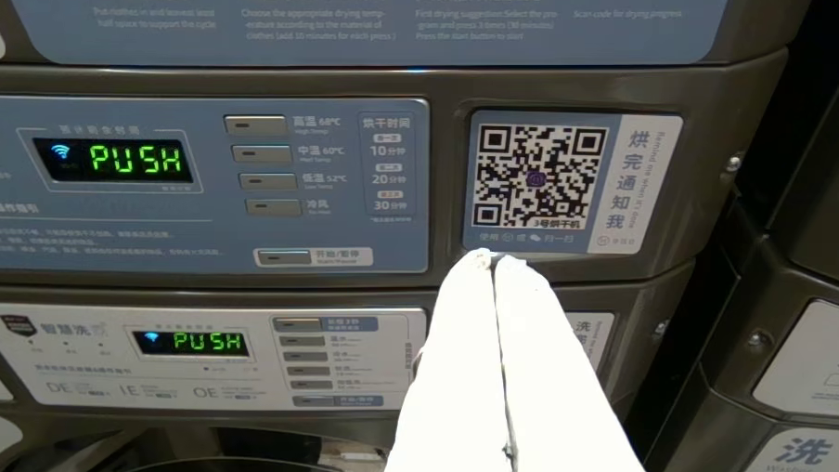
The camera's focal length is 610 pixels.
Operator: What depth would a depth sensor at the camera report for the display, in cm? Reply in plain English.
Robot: Estimated at 28.9cm.
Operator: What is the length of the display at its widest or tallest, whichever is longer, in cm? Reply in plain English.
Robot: My estimate is 7.1cm.
